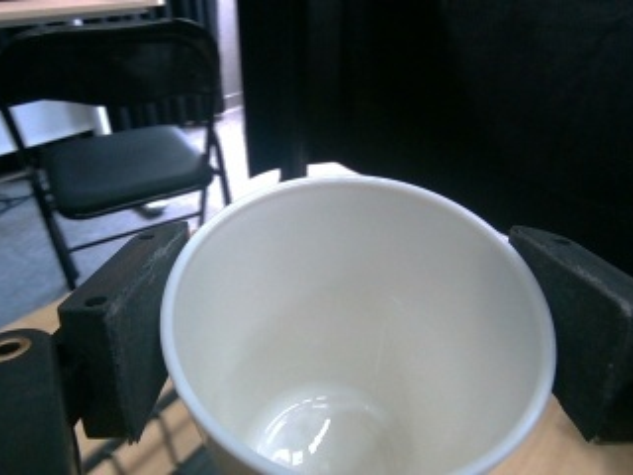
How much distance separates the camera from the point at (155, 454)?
11.3 inches

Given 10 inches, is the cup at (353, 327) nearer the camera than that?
yep

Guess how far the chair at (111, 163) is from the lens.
40.7 inches

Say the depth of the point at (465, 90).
46.1 inches

